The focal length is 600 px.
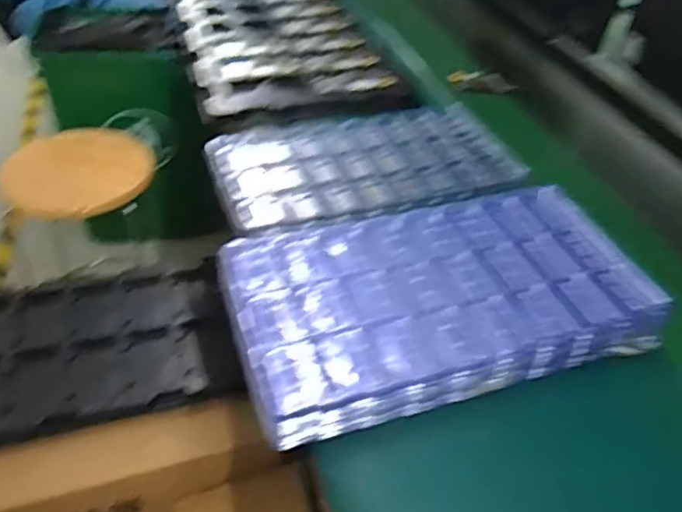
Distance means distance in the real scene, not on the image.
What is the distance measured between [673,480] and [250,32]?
0.998 meters

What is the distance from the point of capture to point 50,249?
1559 millimetres

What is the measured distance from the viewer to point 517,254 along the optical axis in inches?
24.64

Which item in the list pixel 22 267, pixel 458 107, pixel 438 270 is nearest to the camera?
pixel 438 270

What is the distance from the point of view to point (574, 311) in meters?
0.569

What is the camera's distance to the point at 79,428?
2.881 feet

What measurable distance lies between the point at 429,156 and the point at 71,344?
2.106 ft

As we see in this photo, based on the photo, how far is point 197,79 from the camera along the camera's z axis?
0.985m

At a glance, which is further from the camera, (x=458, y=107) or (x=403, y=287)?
(x=458, y=107)

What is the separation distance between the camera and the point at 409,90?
971 mm

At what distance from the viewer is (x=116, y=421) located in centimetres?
90.1

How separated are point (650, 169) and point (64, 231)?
53.38 inches

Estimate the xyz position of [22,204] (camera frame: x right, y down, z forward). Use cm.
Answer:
(-66.0, -10.7, 124.2)

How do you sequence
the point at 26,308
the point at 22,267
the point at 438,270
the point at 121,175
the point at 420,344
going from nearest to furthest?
the point at 420,344 < the point at 438,270 < the point at 26,308 < the point at 121,175 < the point at 22,267

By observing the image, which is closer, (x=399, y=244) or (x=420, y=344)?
(x=420, y=344)

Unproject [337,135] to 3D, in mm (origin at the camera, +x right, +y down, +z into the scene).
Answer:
(-5, -174, 869)

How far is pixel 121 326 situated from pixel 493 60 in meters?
1.000

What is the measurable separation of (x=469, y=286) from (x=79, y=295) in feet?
2.544

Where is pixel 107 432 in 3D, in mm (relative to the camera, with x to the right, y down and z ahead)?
(-345, 262, 897)

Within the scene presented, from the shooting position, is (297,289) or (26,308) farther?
(26,308)

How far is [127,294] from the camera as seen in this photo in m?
1.099

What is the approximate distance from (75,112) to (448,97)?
3.139ft

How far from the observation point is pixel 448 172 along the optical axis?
0.823 metres
